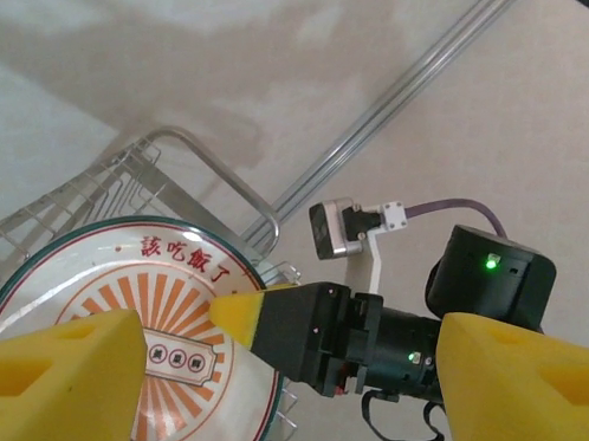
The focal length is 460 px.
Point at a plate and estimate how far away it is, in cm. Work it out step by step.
Pixel: (208, 400)
Endpoints: (48, 246), (274, 409)
Size in the image = sqrt((274 - 48)^2 + (409 - 246)^2) = 279 px
True size: about 17.3 cm
Distance = focal length * true size / size in the image = 460 * 17.3 / 279 = 28.5 cm
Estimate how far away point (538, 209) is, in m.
0.72
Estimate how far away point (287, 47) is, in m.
0.63
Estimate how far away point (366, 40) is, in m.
0.71
